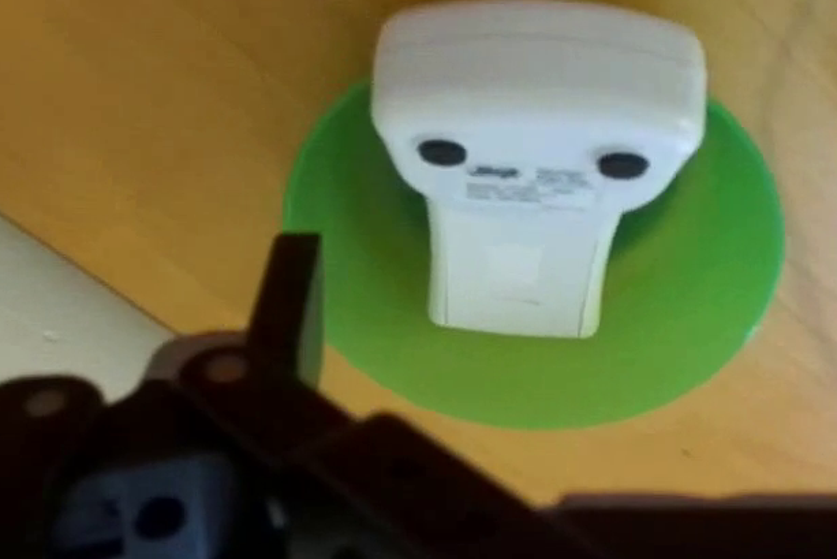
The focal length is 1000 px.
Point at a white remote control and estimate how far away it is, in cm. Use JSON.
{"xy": [540, 93], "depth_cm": 18.2}
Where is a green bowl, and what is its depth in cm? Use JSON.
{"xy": [692, 274], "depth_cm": 25.8}
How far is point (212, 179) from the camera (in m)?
0.300
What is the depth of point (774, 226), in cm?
24.1
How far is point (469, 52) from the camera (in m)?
0.186
